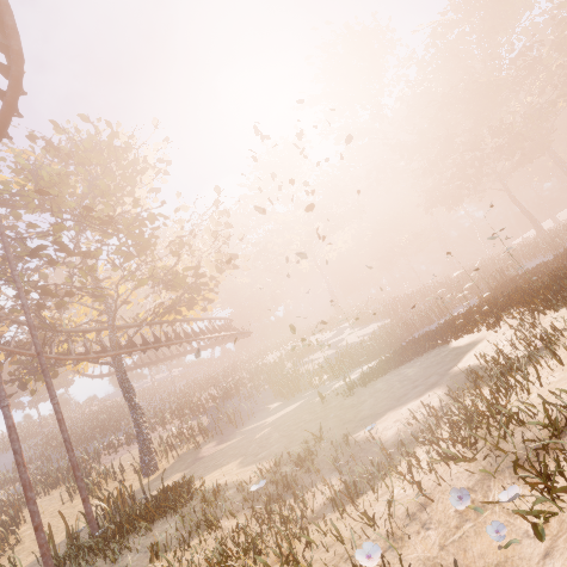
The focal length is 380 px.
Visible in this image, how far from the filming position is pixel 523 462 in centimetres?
390

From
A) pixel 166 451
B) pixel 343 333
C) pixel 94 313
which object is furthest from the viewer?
pixel 343 333

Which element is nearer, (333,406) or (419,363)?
(419,363)

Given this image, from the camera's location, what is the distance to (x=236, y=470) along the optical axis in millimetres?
10749

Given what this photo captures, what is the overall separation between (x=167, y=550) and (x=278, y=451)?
4.08 m

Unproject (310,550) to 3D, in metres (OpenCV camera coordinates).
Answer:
(0.34, 3.10, 4.69)

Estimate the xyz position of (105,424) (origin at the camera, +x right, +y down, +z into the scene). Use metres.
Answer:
(-18.34, 14.43, 41.60)

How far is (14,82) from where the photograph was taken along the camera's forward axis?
11.8 meters

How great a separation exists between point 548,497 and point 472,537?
0.81 meters

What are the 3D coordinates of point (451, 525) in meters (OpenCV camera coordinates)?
(1.71, 2.43, 3.98)

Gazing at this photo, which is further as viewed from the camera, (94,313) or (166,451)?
(94,313)

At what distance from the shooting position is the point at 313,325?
5154 cm

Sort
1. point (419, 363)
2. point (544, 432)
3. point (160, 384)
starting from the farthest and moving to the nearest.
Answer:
point (160, 384) → point (419, 363) → point (544, 432)

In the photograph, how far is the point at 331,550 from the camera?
452 cm

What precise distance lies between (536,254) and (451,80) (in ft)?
91.6

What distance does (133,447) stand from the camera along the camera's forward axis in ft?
93.1

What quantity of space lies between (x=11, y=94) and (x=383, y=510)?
14.6m

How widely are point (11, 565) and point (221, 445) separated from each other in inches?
334

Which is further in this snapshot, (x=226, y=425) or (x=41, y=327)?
(x=226, y=425)

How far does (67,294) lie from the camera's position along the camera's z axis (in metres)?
18.7

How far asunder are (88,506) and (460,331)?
36.7 feet

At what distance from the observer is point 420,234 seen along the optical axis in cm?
5230

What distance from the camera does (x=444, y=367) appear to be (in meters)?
9.66
